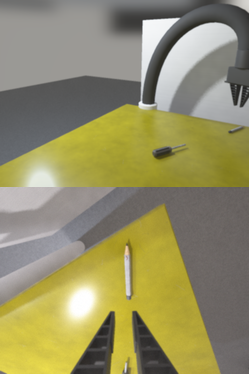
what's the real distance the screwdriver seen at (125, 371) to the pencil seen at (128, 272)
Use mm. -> Around 303 mm.
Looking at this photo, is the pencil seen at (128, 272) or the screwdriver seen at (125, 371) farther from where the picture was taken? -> The screwdriver.
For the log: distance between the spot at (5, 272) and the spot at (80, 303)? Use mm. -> Around 1275 mm.
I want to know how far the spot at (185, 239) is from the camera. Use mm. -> Around 872 mm.
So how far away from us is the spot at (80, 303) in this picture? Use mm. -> Around 214 mm.
